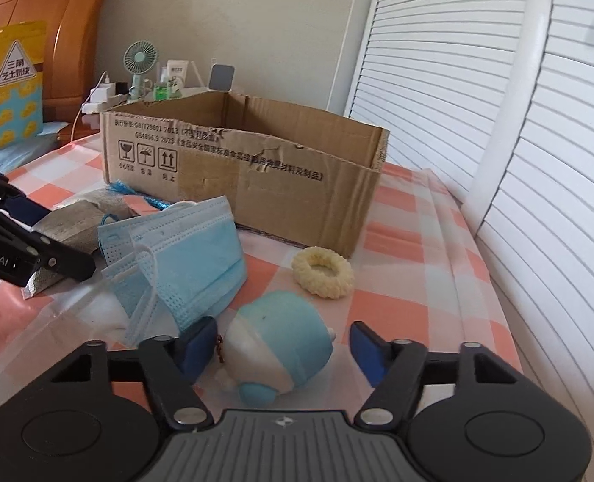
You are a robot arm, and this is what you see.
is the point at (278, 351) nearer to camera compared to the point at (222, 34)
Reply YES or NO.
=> YES
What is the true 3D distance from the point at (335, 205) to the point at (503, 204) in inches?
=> Around 10.4 in.
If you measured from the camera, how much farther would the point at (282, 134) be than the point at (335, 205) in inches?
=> Something like 9.1 in.
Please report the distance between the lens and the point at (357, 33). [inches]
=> About 34.8 in from the camera.
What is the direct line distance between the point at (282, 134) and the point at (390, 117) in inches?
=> I'd say 15.9 in.
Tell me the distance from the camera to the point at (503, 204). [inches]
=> Estimated at 13.3 in.
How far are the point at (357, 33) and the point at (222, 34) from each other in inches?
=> My estimate is 17.6 in.
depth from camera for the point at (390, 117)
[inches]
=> The depth is 28.5 in.
